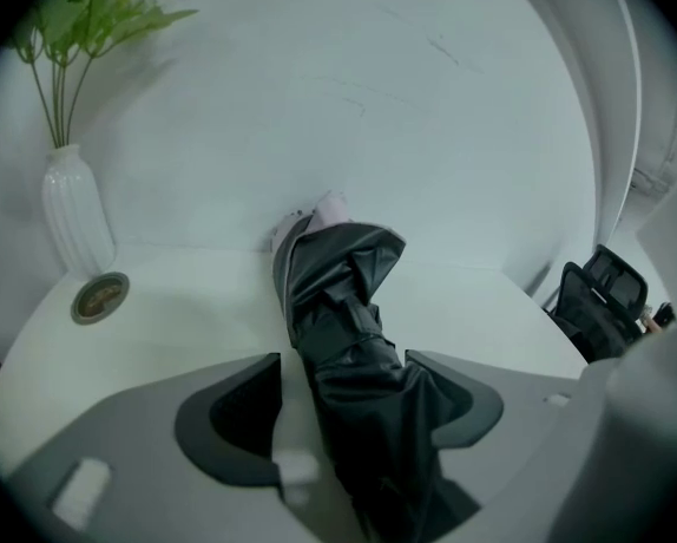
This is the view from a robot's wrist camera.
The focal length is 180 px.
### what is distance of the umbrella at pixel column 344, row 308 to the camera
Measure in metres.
About 0.102 metres.

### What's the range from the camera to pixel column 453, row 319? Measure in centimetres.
About 16.5 centimetres.

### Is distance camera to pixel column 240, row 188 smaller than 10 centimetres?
No.

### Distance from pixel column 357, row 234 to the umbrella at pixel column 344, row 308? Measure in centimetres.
About 4.6 centimetres.

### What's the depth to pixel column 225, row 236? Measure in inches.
About 7.0 inches.

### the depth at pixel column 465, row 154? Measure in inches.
About 7.0 inches.

